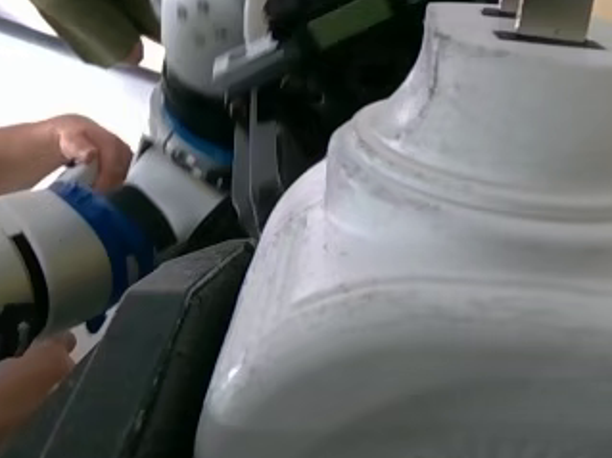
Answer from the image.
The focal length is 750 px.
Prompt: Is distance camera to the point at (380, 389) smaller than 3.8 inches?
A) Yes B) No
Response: A

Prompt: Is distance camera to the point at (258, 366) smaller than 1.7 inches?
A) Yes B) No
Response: B

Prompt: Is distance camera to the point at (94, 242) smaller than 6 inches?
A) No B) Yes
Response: A

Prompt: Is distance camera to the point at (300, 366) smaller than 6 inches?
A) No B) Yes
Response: B

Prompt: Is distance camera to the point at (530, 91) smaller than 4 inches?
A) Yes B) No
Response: A

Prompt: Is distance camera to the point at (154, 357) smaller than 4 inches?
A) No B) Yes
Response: B

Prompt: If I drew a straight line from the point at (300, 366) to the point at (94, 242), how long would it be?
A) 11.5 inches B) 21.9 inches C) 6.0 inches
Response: A

